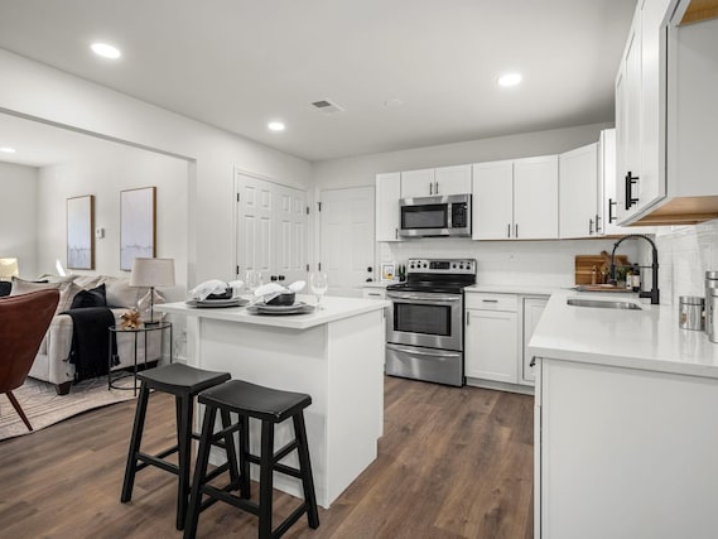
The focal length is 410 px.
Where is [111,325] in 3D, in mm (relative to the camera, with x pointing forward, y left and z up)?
(3797, 2318, -521)

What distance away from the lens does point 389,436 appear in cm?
272

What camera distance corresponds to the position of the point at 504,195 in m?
3.96

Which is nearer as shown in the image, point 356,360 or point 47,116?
point 356,360

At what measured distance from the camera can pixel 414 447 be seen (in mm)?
2559

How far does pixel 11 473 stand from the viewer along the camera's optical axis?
2206 millimetres

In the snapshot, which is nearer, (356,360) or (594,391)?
(594,391)

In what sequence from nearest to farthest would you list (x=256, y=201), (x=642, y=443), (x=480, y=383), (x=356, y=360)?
1. (x=642, y=443)
2. (x=356, y=360)
3. (x=480, y=383)
4. (x=256, y=201)

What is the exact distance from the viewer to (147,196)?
4.60m

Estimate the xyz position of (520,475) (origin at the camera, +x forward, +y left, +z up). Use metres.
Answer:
(2.24, -0.89, -1.13)

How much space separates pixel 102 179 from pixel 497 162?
16.0ft

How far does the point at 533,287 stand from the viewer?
13.3 ft

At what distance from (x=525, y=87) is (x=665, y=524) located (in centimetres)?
292

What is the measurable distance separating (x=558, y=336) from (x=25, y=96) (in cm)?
342

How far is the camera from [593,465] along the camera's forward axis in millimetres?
1133

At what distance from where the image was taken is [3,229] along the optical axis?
20.0 feet

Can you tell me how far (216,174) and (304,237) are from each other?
1.58 metres

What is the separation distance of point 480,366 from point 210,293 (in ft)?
8.64

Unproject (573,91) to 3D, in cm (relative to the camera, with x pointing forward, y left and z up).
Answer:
(315, -166, 138)

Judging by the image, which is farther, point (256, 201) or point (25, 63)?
point (256, 201)

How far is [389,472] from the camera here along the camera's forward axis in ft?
7.38

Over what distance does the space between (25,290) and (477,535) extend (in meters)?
4.56

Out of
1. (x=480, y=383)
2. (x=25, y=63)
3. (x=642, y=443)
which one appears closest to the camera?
(x=642, y=443)
